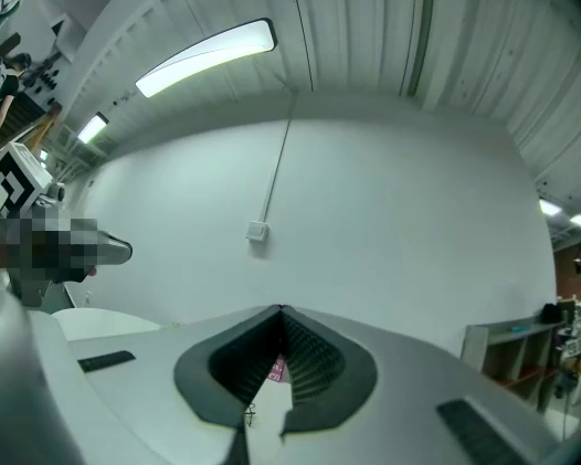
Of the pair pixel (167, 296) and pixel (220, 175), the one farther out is pixel (220, 175).
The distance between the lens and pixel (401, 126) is 824 millimetres.
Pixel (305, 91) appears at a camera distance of 1096 millimetres.
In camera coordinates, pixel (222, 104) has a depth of 1271 millimetres.
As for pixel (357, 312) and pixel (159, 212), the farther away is pixel (159, 212).
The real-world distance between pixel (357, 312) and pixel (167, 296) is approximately 965 millimetres.
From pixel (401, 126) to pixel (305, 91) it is 802 millimetres.
